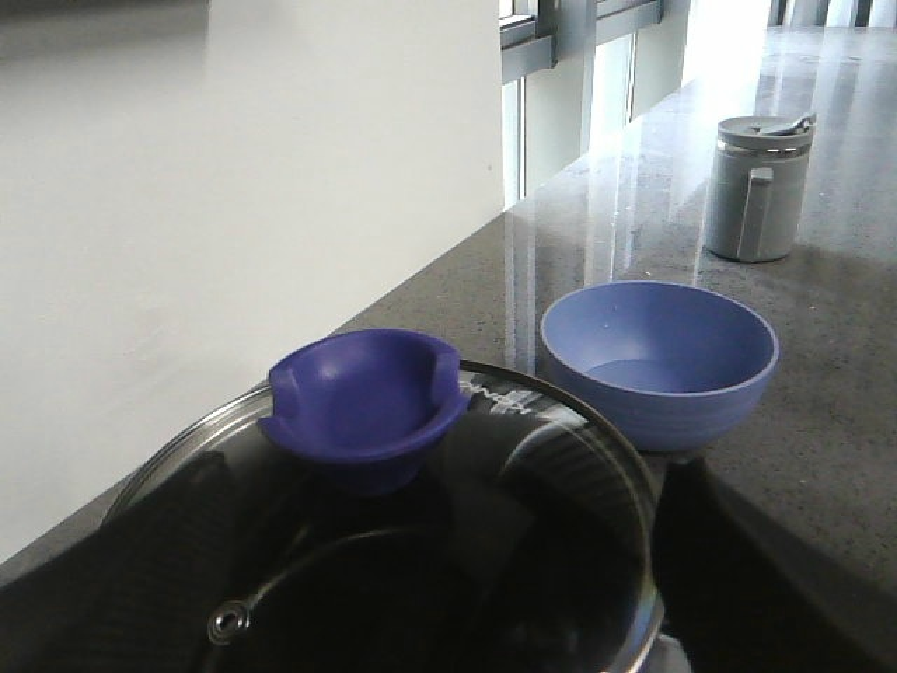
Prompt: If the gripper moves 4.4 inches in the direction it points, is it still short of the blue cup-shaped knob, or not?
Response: no

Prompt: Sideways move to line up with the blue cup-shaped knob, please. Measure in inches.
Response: left 0.9

